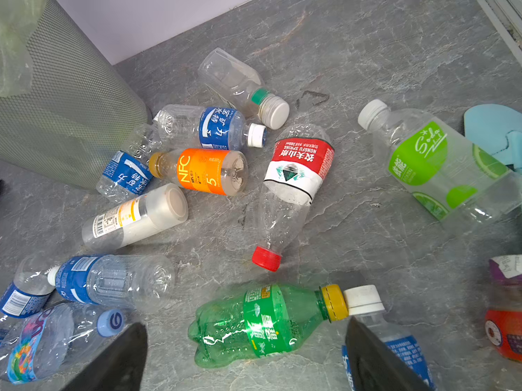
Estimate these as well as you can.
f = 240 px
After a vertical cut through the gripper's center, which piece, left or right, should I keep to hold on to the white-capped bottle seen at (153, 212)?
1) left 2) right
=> 1
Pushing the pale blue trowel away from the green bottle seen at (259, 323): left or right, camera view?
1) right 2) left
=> 1
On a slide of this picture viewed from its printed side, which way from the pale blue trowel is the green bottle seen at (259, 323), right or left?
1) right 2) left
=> 2
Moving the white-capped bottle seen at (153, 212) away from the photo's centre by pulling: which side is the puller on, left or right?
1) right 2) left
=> 2
